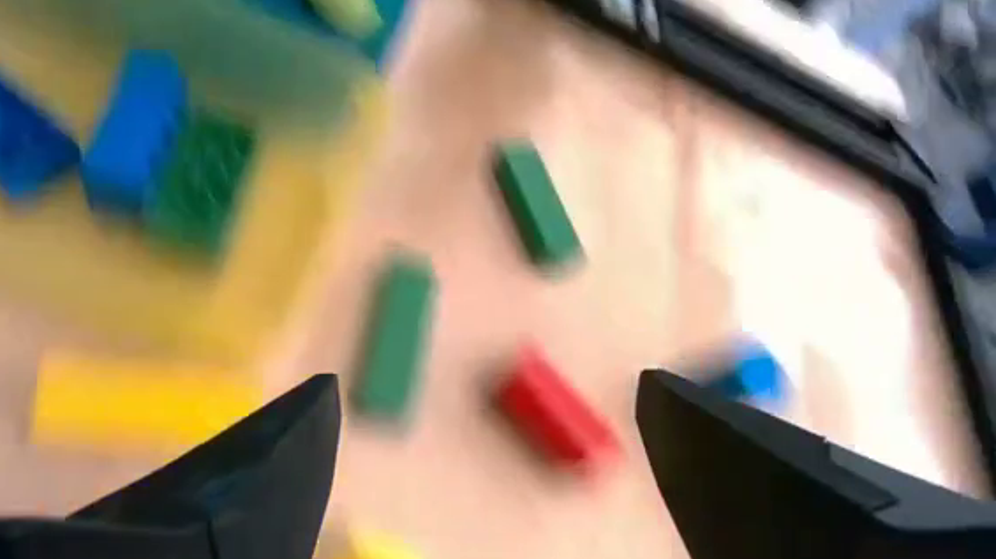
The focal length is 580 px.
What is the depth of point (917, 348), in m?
0.415
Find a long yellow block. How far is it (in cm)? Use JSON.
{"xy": [133, 402], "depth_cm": 20.1}
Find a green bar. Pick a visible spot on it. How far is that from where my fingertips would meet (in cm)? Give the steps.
Where the fingertips would meet: pixel (488, 406), depth: about 10.9 cm
Green bar: pixel (393, 337), depth: about 24.9 cm
Forward = object depth - fingertip depth = 24.9 - 10.9 = 14.0 cm
Right of the fingertips: about -2.7 cm
Down from the fingertips: about -0.6 cm
Total distance = sqrt(forward^2 + right^2 + down^2) = sqrt(14.0^2 + (-2.7)^2 + (-0.6)^2) = 14.3 cm
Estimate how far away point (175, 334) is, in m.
0.229
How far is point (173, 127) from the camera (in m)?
0.235
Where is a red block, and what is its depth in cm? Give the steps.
Position in the image: (554, 413)
Edges: (512, 373), (597, 462)
Span in pixels = sqrt((597 - 512)^2 + (462 - 373)^2) = 123 px
Real span: about 5.3 cm
Depth = focal length * real span / span in pixels = 580 * 5.3 / 123 = 25.0 cm
